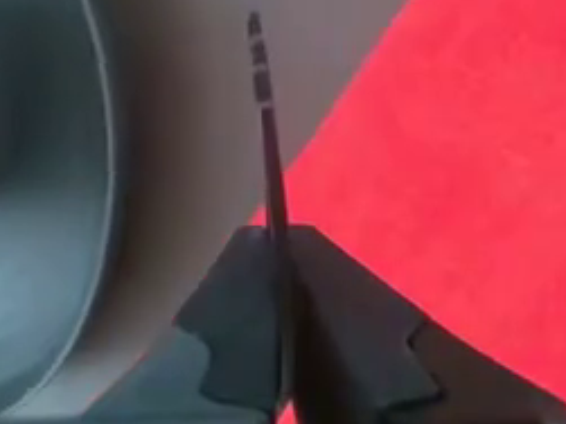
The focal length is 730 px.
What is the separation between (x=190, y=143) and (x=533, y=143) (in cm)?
11.0

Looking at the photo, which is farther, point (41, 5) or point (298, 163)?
point (41, 5)

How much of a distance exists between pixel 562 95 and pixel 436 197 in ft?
0.136

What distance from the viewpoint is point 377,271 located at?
0.216m

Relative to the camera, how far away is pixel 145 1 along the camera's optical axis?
0.244 metres

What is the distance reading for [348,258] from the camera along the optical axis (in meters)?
0.092

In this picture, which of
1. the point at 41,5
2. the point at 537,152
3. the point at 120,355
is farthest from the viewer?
the point at 120,355

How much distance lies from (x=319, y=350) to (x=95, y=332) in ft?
0.716

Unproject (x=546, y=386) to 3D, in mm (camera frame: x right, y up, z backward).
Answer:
(67, -44, -199)

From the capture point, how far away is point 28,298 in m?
0.286

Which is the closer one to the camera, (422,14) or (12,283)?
(422,14)

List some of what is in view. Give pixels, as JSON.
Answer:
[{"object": "fork", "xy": [271, 168]}]

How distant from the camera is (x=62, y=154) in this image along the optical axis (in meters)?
0.266

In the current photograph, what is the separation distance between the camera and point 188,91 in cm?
24.3

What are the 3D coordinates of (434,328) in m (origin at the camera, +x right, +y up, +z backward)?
(0.014, -0.011, -0.075)

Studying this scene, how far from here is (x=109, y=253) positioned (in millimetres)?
234

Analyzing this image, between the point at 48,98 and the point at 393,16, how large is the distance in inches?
5.12

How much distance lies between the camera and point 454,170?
0.659 feet
